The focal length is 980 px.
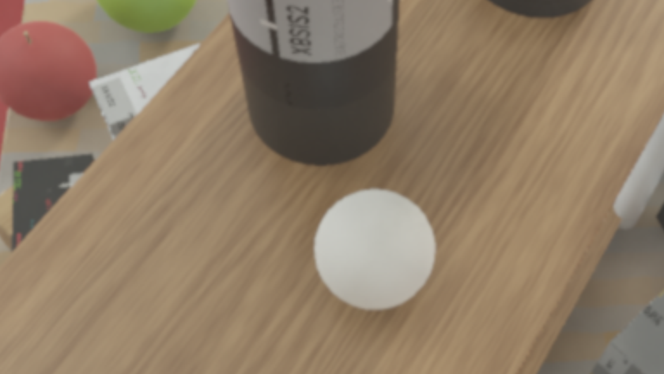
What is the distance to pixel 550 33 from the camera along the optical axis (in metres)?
0.425

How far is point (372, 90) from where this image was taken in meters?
0.363

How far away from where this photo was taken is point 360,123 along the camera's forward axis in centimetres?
37.6

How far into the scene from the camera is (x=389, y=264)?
1.085ft

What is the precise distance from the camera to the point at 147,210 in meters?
0.387

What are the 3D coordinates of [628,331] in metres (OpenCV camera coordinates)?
(0.180, 0.088, 0.574)

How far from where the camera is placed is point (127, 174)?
395 mm

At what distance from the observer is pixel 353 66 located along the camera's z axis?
0.342 metres

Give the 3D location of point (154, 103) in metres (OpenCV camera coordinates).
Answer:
(-0.071, -0.034, 0.411)

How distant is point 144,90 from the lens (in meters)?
0.651
